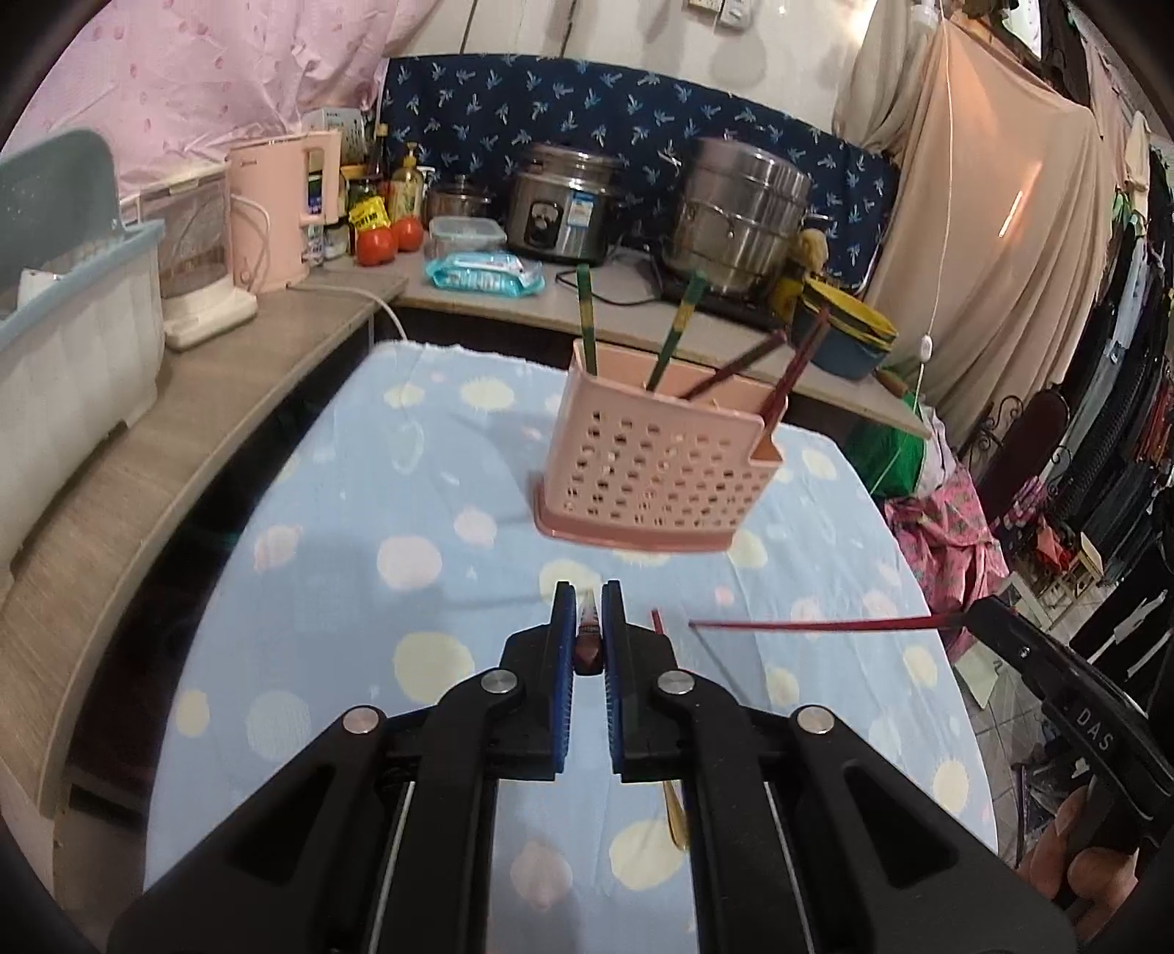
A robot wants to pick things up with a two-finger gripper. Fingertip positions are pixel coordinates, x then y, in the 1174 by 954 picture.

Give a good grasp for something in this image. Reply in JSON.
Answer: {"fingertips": [[811, 651], [852, 615]]}

